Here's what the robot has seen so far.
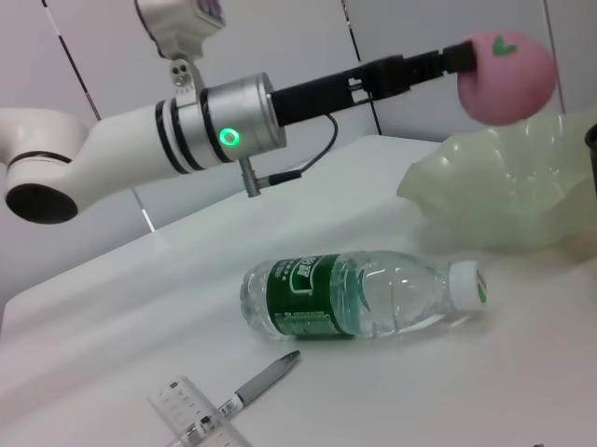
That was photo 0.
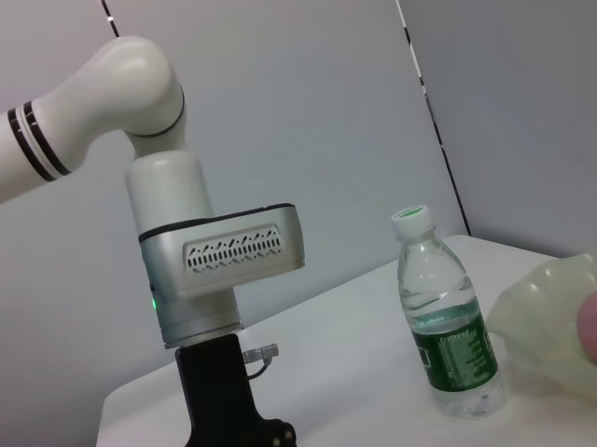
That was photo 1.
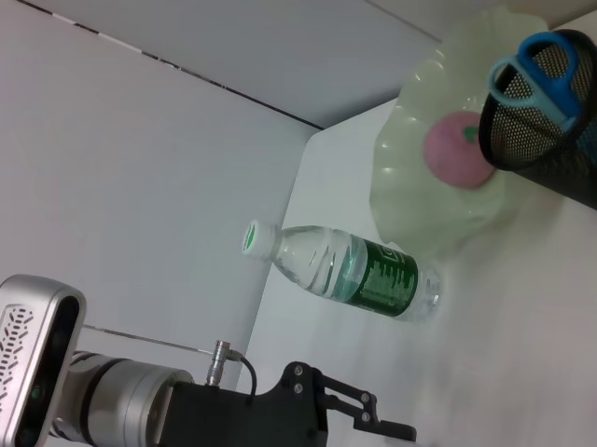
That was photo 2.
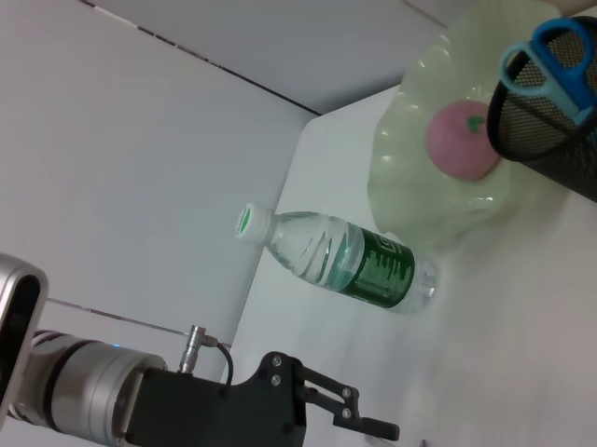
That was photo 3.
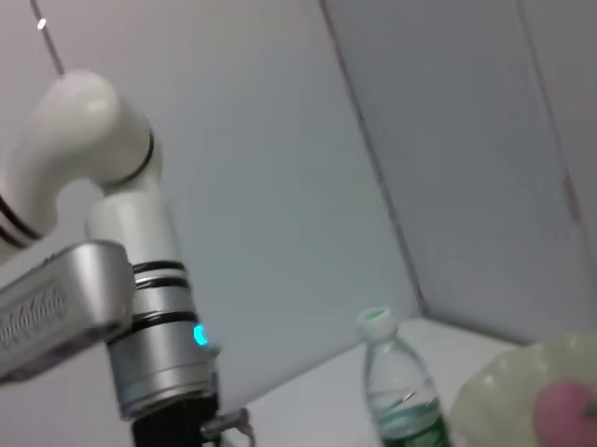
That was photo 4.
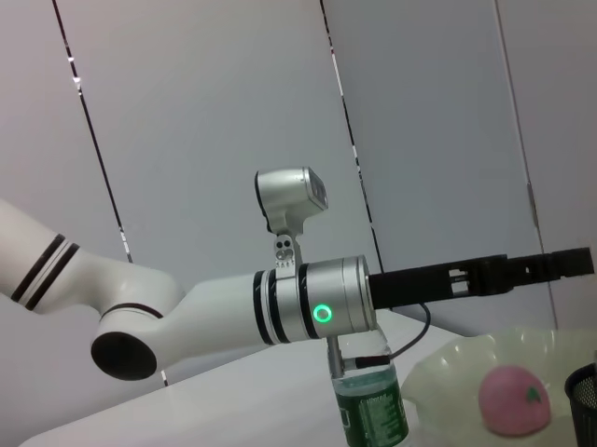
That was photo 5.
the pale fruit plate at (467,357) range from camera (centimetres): 60.7
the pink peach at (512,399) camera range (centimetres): 51.6
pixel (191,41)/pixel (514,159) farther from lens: pixel (191,41)
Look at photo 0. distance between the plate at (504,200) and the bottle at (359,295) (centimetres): 22.2
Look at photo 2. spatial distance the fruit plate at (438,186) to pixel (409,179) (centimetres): 3.1
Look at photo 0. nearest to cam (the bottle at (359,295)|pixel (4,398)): bottle at (359,295)
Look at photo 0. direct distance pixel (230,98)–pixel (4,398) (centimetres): 33.9
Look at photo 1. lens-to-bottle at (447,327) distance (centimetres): 44.4
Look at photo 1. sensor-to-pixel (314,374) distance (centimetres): 63.2
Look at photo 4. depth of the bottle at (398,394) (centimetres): 46.2
